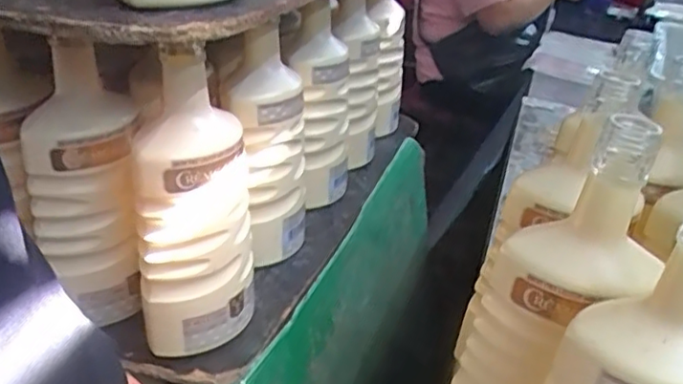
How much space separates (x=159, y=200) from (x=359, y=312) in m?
0.336

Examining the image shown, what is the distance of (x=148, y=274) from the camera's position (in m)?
0.450

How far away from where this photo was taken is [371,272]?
702mm

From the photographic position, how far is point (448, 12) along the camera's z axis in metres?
1.182

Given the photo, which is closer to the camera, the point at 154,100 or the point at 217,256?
the point at 217,256

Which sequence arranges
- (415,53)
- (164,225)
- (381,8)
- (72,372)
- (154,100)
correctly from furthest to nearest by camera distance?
(415,53)
(381,8)
(154,100)
(164,225)
(72,372)

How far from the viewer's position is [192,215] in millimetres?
431

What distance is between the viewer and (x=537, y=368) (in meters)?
0.383

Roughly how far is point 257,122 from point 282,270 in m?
0.151

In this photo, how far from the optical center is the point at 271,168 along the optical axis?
0.550 metres

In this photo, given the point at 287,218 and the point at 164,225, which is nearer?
the point at 164,225

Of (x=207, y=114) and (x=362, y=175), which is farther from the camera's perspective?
(x=362, y=175)

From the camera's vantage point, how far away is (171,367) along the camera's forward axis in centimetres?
47.9

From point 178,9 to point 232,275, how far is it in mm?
203

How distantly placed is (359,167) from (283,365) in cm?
29.4

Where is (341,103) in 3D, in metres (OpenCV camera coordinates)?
(0.000, -0.090, 0.644)

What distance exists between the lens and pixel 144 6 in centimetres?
36.6

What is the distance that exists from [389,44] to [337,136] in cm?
15.8

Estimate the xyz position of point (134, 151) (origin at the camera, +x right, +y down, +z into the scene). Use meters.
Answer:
(-0.135, -0.027, 0.415)

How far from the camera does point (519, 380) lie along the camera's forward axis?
15.55 inches

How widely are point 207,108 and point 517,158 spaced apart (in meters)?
0.514

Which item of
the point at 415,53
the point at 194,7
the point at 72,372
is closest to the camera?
the point at 72,372

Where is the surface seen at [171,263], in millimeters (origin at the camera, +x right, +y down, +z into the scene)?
(-119, 50, 445)
